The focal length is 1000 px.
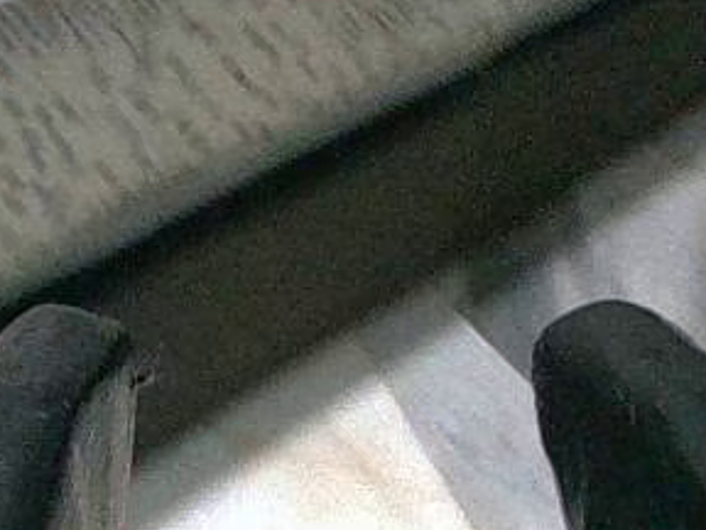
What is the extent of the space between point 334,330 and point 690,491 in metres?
0.583

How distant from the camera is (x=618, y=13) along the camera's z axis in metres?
0.635

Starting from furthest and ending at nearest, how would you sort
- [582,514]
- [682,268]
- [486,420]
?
1. [682,268]
2. [486,420]
3. [582,514]

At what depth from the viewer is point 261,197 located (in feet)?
1.607

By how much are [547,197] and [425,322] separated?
0.155 metres

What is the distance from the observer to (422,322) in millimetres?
703

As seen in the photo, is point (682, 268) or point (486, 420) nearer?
point (486, 420)

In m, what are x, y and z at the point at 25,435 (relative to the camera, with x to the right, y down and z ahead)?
(-0.023, 0.012, 0.069)

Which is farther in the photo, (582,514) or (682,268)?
(682,268)

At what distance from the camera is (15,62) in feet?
1.086

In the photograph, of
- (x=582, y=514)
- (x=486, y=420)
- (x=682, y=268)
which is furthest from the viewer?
(x=682, y=268)

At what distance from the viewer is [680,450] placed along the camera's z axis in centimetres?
7.3

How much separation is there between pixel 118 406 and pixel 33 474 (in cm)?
2.5

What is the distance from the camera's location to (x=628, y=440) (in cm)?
8.1

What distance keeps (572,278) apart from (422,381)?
6.47 inches

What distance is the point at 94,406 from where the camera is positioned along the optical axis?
0.257 feet

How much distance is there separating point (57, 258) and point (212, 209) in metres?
0.085

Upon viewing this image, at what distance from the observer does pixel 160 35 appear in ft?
1.212

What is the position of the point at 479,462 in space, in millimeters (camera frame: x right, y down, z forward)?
(78, 124, 637)

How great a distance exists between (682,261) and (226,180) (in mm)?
449

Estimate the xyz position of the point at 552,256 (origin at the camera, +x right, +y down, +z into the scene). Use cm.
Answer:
(14.9, -0.6, 77.5)

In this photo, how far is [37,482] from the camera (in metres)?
0.065
